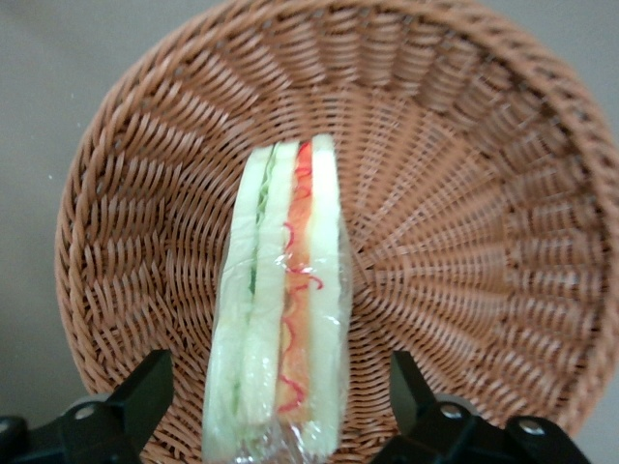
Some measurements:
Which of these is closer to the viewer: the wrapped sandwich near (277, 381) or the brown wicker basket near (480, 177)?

the wrapped sandwich

